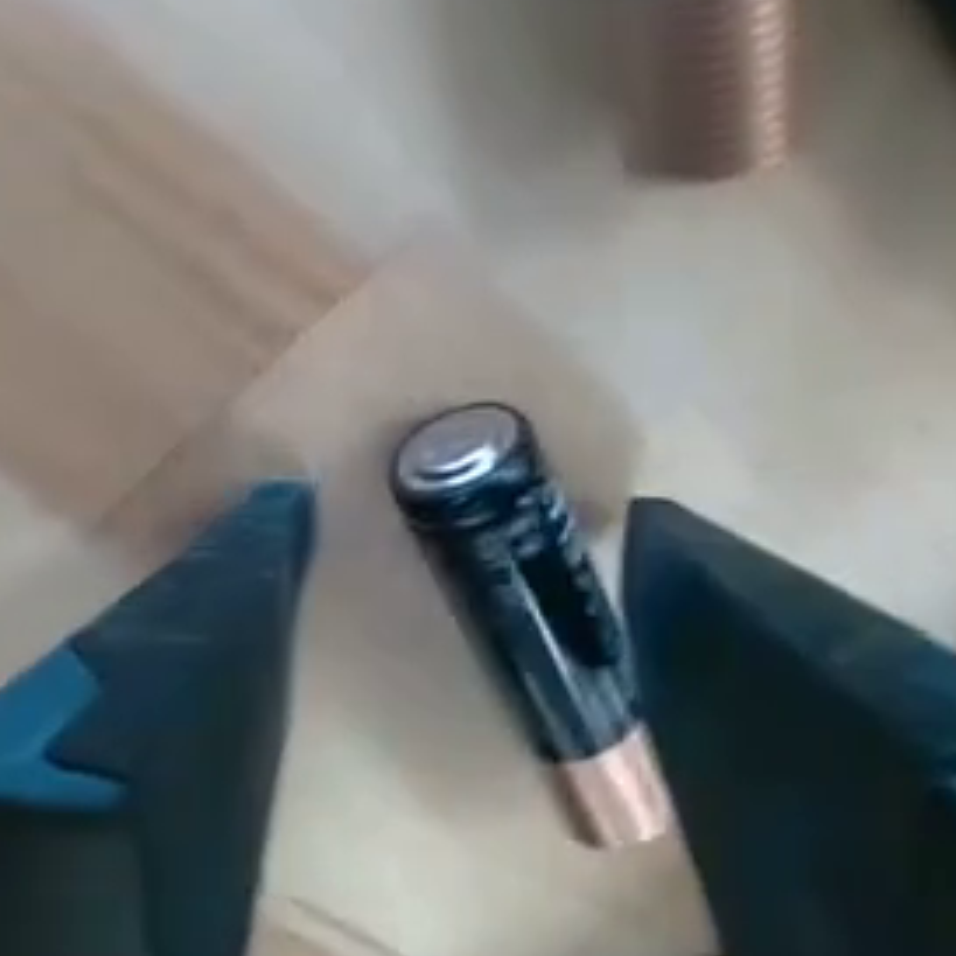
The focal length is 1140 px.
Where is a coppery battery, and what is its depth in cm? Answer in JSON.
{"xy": [470, 485], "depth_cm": 9.5}
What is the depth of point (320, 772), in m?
0.12
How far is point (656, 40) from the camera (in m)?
0.08
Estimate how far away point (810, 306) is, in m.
0.10
